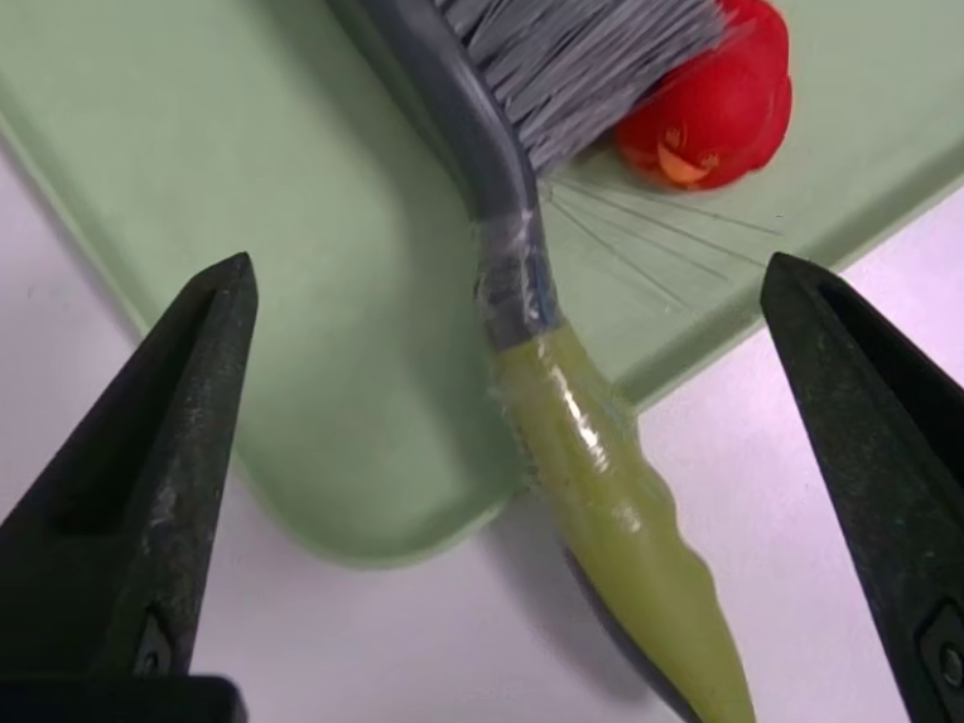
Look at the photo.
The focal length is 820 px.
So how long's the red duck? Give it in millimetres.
Approximately 48mm
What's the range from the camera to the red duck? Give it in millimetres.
Approximately 190mm
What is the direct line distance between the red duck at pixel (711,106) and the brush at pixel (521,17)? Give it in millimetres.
Approximately 49mm
